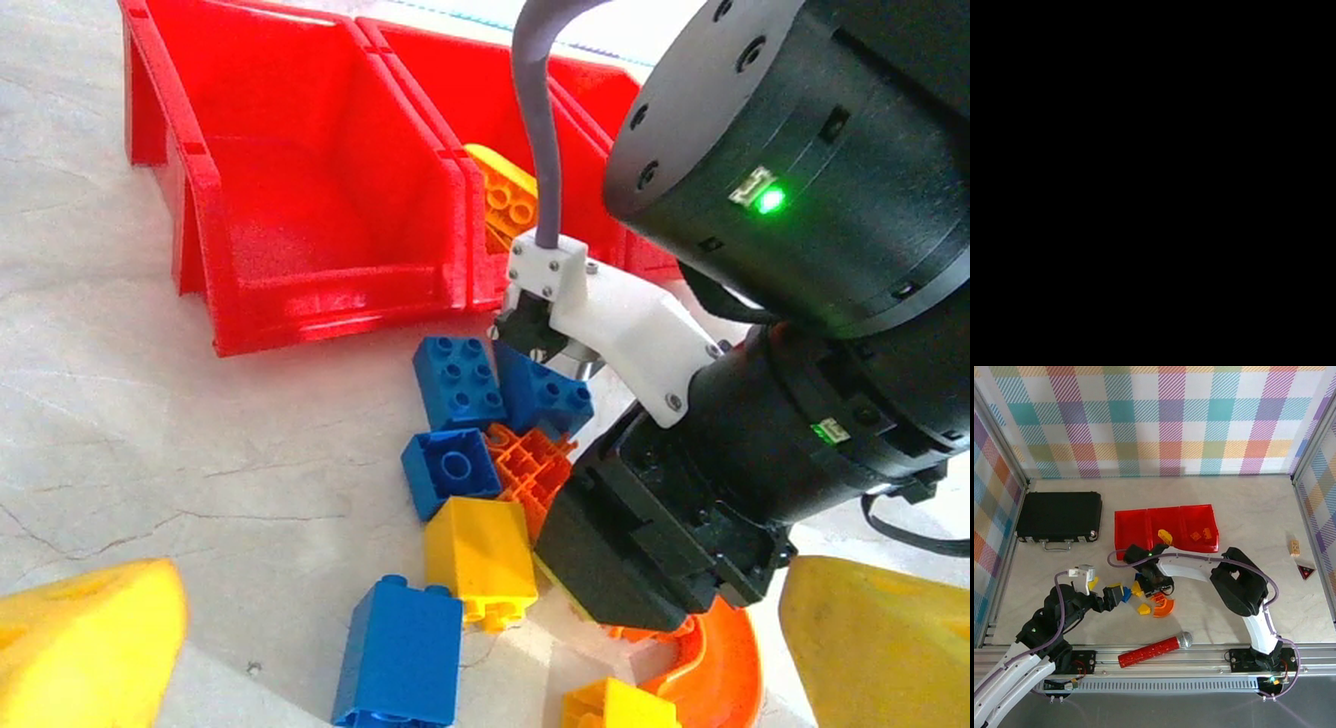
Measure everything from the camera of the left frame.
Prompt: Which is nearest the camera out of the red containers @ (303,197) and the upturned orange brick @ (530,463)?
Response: The upturned orange brick

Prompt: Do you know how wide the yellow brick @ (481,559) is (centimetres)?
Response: 4.3 centimetres

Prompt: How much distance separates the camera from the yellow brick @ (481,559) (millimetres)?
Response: 216 millimetres

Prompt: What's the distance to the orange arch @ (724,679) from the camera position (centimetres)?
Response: 24.8 centimetres

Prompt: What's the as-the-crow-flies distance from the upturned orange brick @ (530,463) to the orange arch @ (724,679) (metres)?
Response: 0.121 metres

